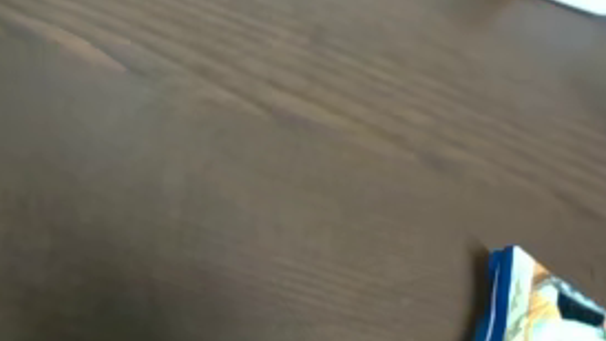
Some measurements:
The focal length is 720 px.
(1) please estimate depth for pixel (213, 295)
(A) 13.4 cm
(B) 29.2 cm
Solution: (B) 29.2 cm
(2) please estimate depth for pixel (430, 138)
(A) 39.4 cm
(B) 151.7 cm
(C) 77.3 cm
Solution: (A) 39.4 cm
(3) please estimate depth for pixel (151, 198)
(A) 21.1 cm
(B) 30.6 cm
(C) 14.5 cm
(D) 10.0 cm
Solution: (B) 30.6 cm
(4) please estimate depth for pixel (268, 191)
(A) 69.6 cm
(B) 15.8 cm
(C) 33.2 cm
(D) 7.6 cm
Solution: (C) 33.2 cm
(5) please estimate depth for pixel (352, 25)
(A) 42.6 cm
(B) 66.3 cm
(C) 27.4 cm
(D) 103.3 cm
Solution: (A) 42.6 cm
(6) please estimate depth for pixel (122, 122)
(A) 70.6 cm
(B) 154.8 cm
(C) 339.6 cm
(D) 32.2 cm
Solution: (D) 32.2 cm
